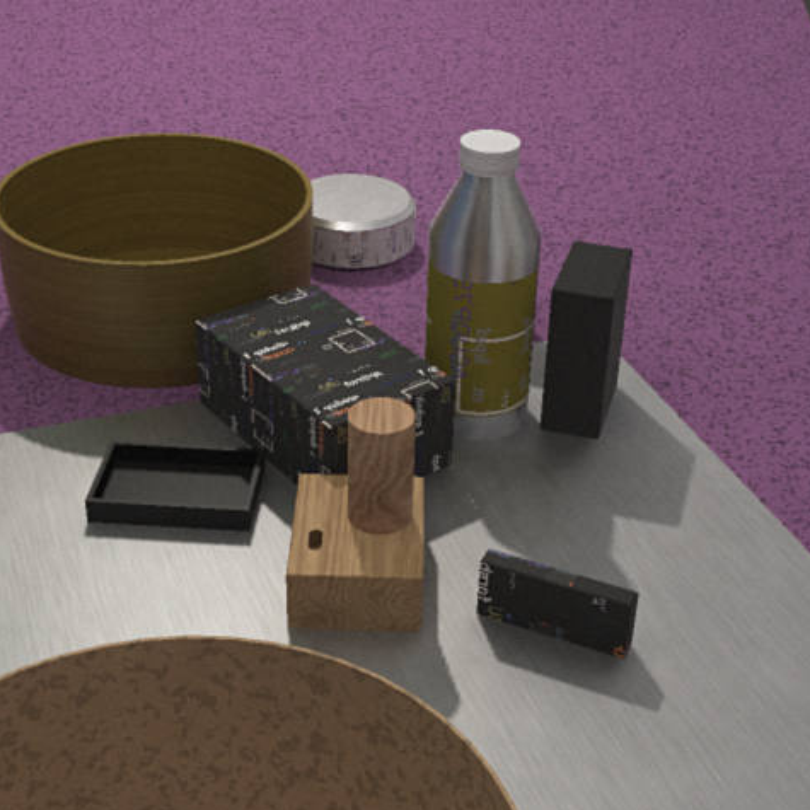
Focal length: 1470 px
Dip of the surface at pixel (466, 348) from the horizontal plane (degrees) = 90
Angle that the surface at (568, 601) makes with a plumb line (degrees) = 0
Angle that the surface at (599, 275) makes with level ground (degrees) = 0
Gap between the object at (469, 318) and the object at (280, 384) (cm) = 1.5
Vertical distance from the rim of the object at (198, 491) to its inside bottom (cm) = 1.0
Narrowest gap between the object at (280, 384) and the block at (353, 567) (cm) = 0.7
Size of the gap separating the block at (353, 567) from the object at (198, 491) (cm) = 2.4
